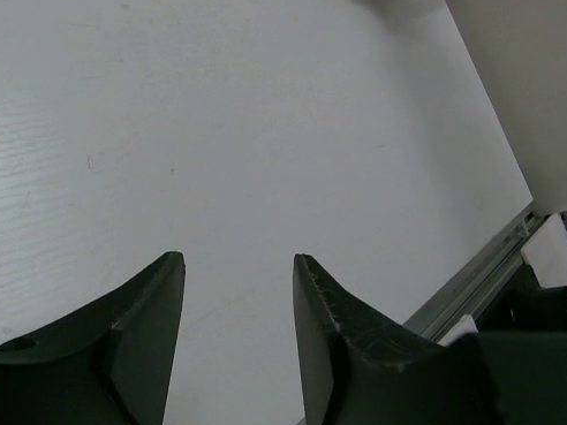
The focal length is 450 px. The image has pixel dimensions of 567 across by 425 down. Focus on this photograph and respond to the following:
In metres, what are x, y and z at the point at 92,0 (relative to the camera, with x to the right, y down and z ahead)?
(-0.123, -0.136, 0.281)

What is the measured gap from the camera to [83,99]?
259mm

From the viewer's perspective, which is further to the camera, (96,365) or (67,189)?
(67,189)

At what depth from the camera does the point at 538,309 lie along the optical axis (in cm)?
49.6

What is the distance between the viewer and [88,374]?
0.057 m

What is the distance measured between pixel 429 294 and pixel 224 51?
0.295 metres

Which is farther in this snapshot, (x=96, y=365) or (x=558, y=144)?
(x=558, y=144)

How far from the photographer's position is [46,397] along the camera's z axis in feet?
0.165

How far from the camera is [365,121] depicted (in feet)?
1.508

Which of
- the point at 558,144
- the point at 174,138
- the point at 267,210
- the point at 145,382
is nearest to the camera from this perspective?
the point at 145,382

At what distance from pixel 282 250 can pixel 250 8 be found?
21.2 centimetres

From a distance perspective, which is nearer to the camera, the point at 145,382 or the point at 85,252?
the point at 145,382

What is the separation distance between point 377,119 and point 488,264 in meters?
0.232

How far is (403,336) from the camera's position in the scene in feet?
0.267

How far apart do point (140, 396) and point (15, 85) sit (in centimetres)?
21.7

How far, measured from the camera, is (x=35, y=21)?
251 millimetres

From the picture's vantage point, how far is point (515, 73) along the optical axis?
71.0cm

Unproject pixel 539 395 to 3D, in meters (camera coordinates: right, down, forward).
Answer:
(0.018, 0.013, 0.033)

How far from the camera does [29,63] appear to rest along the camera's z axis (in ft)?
0.793

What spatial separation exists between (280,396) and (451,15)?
25.48 inches

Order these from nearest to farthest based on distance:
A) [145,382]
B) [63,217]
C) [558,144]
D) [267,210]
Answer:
[145,382] → [63,217] → [267,210] → [558,144]

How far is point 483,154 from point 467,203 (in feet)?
0.373

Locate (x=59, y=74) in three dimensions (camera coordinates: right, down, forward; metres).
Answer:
(-0.130, -0.080, 0.252)
